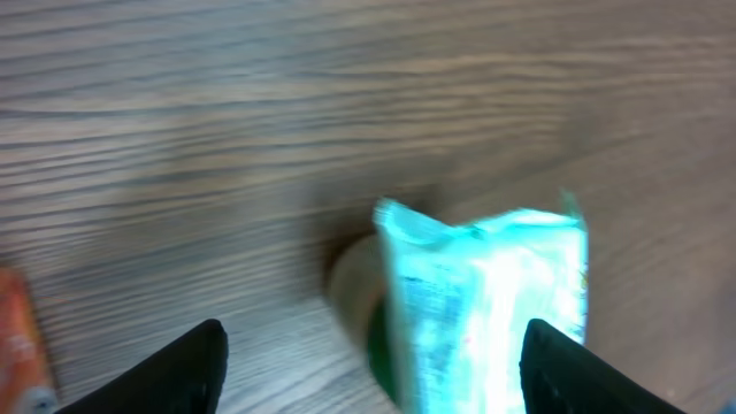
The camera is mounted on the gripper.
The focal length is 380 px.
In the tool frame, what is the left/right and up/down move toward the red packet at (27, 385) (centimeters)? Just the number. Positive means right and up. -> (-14.2, -6.2)
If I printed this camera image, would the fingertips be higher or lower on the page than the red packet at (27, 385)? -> higher
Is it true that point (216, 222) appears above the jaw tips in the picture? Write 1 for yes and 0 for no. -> 1
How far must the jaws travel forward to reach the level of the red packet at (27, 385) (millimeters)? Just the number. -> 35
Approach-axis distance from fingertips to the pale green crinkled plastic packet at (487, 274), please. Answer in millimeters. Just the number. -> 24
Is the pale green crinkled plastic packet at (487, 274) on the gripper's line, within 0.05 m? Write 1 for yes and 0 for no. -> 1
